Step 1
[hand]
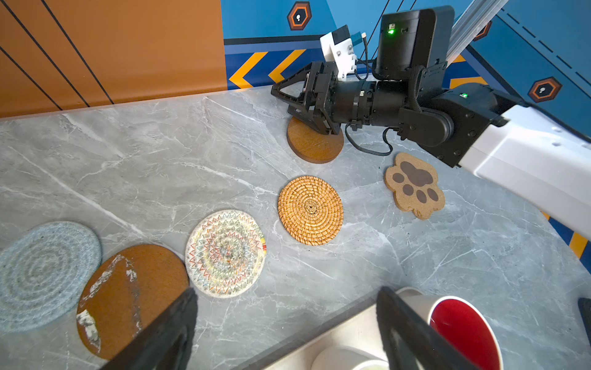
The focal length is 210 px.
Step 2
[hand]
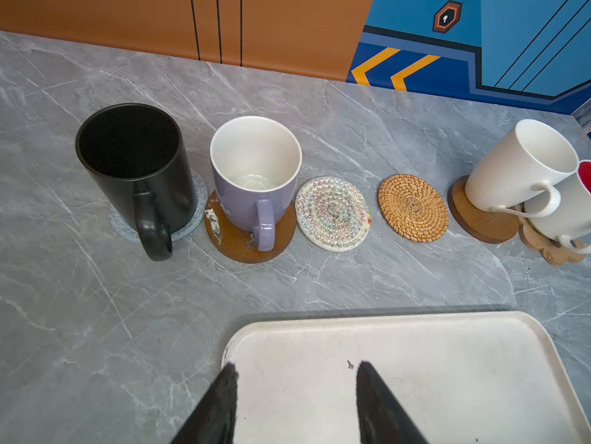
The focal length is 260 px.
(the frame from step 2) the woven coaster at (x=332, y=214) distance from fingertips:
26.3 centimeters
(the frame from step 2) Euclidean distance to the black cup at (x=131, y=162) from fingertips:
28.4 centimeters
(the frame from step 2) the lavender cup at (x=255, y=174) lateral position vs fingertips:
Left 4.9 centimeters
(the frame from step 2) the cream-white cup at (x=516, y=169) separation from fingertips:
36.6 centimeters
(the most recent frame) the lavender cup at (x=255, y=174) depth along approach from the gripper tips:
26.0 centimeters
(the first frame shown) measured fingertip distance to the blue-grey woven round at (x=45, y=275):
31.0 centimeters
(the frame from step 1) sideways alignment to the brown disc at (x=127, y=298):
Left 17.9 centimeters
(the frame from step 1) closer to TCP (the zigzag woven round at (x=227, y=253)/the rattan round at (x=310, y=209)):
The zigzag woven round
